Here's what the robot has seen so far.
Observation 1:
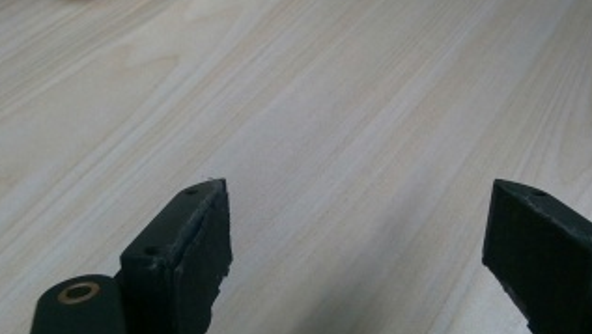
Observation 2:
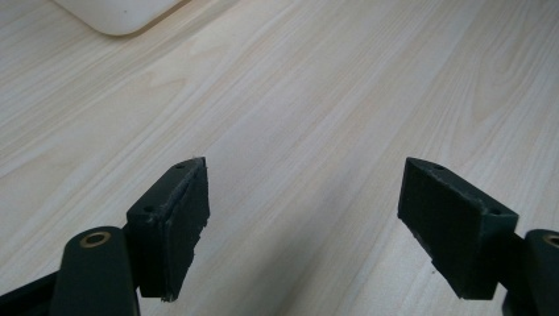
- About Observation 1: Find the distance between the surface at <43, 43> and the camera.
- Approximately 19.1 centimetres.
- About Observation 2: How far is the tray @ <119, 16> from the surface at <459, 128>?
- That's roughly 23.2 centimetres.
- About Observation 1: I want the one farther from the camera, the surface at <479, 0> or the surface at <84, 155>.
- The surface at <479, 0> is further away.
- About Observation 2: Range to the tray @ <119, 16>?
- About 18.6 centimetres.
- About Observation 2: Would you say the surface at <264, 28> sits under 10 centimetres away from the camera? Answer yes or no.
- no
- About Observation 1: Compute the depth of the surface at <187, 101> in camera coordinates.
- Roughly 17.7 centimetres from the viewpoint.
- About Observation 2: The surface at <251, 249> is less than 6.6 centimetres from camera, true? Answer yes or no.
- no
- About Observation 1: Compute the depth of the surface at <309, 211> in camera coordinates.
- About 15.3 centimetres.
